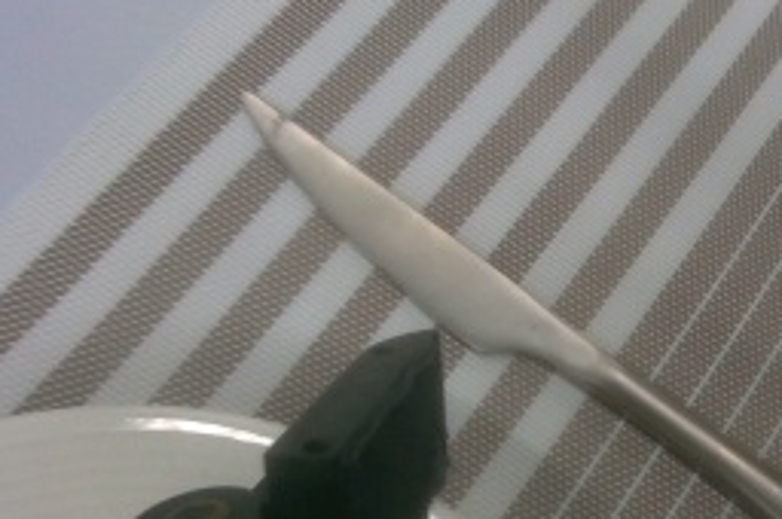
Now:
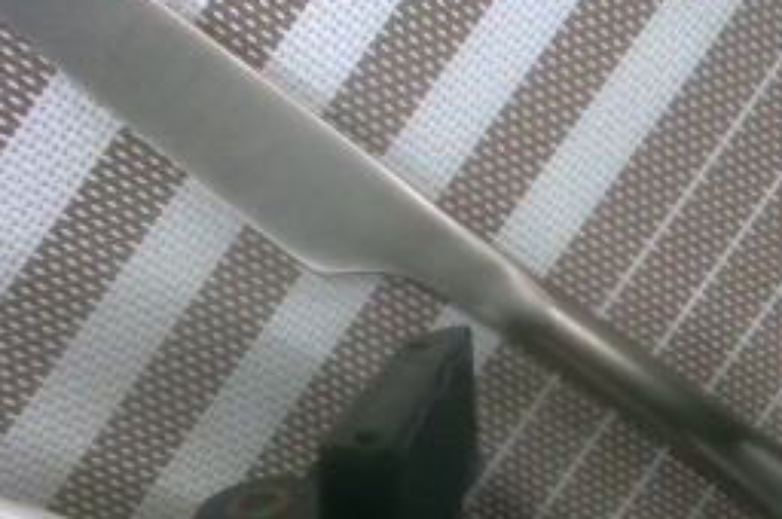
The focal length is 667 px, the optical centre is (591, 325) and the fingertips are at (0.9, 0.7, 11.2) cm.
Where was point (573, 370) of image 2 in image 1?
[634, 415]
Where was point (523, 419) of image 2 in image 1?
[600, 452]
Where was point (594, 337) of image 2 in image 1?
[647, 394]
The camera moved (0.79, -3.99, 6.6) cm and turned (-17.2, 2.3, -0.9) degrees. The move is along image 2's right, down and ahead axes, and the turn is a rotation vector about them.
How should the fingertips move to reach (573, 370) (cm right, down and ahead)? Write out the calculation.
In image 1: (634, 415)
Lens distortion: small
Without the rotation = (634, 415) rotated by (17.2, -2.3, 0.9) degrees = (607, 214)
Parallax in y = 214 - 370 = -156 px
Pixels from centre = 214 - 325 = -111 px
Depth = (focal length * move down - pixels from centre * move ahead) / parallax = (667 * (-3.99) - (-111) * 6.6) / (-156) = (-2661.33 - (-732.6)) / (-156) = -1928.73 / (-156) = 12.4 cm
Right of the camera = (x - centre x) * depth / focal length = (573 - 591) * 12.4 / 667 = -0.3 cm
Down from the camera = (y - centre y) * depth / focal length = (370 - 325) * 12.4 / 667 = 0.8 cm
From the fingertips = (right, down, depth) - fingertips = (-0.3, 0.8, 12.4) - (0.9, 0.7, 11.2) = (-1.2, 0.1, 1.2) cm
Would the fingertips close on that exact spot? maybe
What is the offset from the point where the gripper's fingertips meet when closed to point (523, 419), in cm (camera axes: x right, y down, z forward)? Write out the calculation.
In image 1: (600, 452)
Lens distortion: small
Without the rotation = (600, 452) rotated by (17.2, -2.3, 0.9) degrees = (573, 250)
Parallax in y = 250 - 419 = -169 px
Pixels from centre = 250 - 325 = -75 px
Depth = (focal length * move down - pixels from centre * move ahead) / parallax = (667 * (-3.99) - (-75) * 6.6) / (-169) = (-2661.33 - (-495)) / (-169) = -2166.33 / (-169) = 12.8 cm
Right of the camera = (x - centre x) * depth / focal length = (523 - 591) * 12.8 / 667 = -1.3 cm
Down from the camera = (y - centre y) * depth / focal length = (419 - 325) * 12.8 / 667 = 1.8 cm
From the fingertips = (right, down, depth) - fingertips = (-1.3, 1.8, 12.8) - (0.9, 0.7, 11.2) = (-2.2, 1.1, 1.6) cm
Would the fingertips close on that exact spot? maybe
